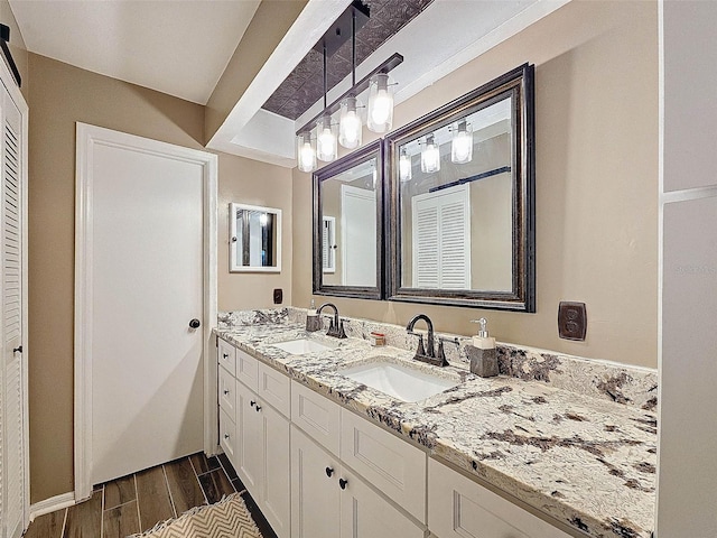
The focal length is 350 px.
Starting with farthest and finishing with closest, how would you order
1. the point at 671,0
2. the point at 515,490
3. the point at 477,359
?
1. the point at 477,359
2. the point at 515,490
3. the point at 671,0

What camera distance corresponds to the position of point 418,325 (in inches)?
64.0

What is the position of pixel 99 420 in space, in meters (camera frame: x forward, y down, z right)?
(1.93, 0.84, -1.44)

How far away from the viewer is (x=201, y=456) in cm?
225

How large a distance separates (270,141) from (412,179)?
124cm

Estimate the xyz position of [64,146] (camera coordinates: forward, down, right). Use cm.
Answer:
(182, -64, -153)

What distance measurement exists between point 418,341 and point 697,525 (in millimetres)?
1179

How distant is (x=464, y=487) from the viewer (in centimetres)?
71

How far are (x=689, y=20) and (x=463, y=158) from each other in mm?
1058

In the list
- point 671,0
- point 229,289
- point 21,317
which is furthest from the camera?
point 229,289

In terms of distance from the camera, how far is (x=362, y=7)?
1404 millimetres

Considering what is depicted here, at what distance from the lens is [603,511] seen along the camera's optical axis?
1.74 ft

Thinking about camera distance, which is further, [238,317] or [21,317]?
[238,317]

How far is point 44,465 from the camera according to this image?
176 centimetres

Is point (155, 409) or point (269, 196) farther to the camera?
point (269, 196)

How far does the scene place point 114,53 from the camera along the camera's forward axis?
1.76m

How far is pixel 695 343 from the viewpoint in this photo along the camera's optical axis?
400mm

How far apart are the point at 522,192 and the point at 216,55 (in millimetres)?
1650

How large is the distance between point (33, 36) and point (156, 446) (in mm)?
2234

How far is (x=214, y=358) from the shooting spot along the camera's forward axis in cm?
230

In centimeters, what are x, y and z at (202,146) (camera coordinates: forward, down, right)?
(230, -81, -103)

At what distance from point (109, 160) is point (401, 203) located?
5.45ft
